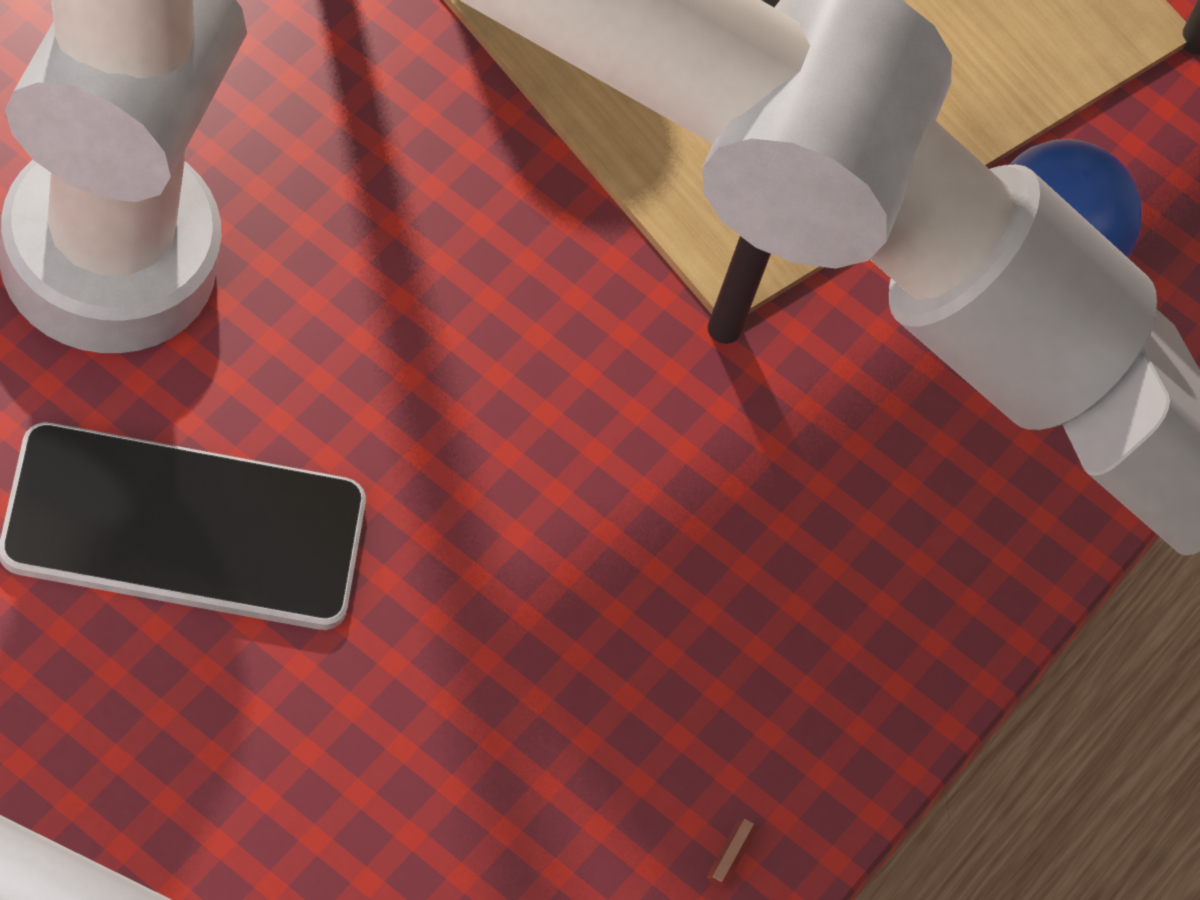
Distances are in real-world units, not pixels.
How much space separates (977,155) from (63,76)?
0.461 meters

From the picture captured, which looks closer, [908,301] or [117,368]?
[908,301]

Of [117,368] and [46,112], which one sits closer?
[46,112]

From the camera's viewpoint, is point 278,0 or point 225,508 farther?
point 278,0

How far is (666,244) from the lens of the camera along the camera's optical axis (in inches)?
67.18

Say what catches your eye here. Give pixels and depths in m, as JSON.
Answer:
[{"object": "phone", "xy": [183, 526], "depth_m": 1.597}]

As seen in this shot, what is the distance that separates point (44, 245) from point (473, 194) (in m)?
0.199

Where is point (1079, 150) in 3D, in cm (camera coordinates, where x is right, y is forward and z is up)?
(20.9, 169.5, 13.1)

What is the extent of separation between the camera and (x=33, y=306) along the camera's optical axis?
1.624 m

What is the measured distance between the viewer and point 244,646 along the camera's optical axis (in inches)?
62.40

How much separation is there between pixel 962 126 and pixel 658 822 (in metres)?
0.378

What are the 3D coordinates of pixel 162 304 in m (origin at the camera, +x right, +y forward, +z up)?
(-0.182, 1.618, 0.061)

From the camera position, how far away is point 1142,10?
181.2cm

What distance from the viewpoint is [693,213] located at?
5.632 ft

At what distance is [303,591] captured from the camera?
1.592m

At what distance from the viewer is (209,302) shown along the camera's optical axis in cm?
166.1

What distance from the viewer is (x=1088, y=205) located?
168.1cm

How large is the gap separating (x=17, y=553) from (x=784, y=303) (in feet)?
1.177
